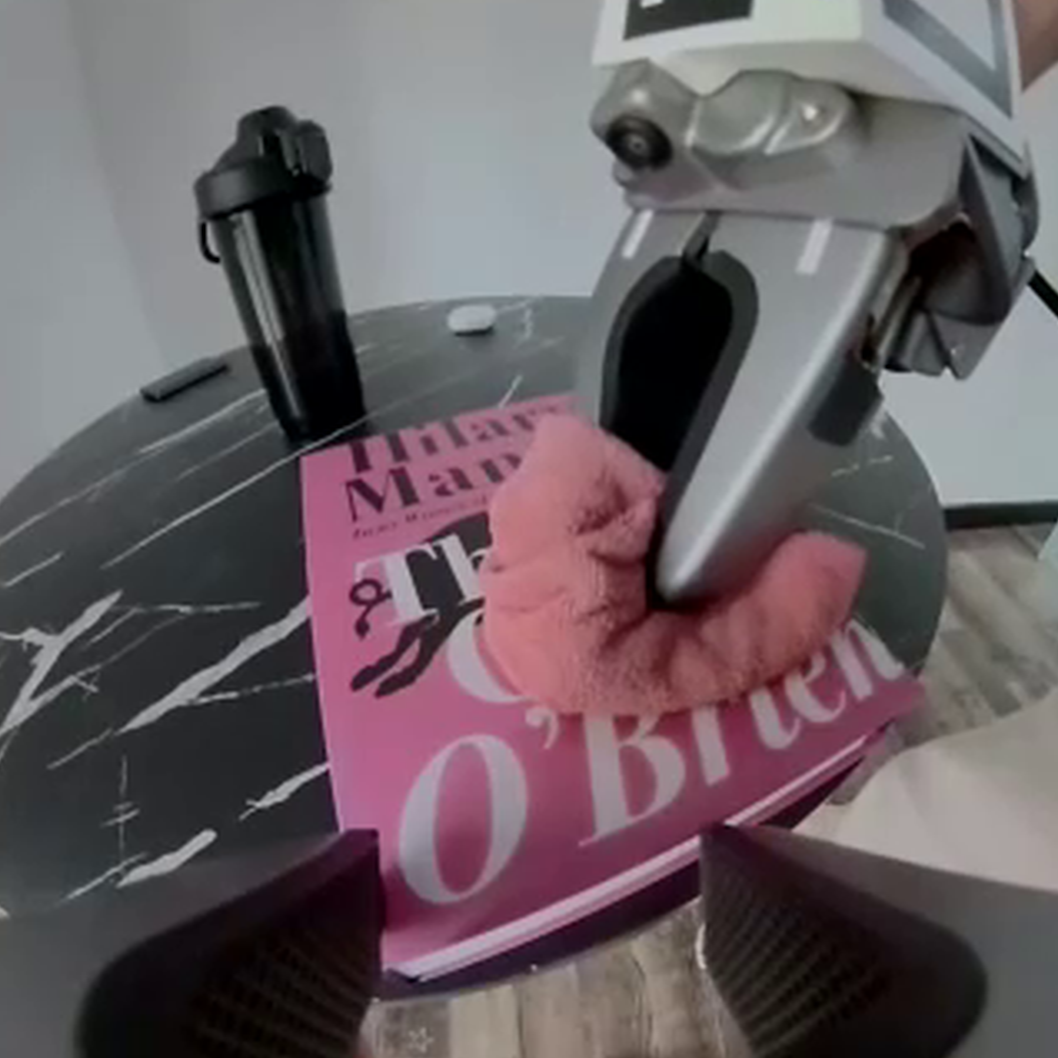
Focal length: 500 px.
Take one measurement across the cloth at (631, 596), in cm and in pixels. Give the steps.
Actual size ≈ 9.0 cm
Opposite edges: (491, 528), (791, 674)
Apparent size = √((791 - 491)² + (674 - 528)²) = 334 px
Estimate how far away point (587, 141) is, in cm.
66.0
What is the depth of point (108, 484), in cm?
32.8
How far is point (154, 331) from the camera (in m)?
0.797
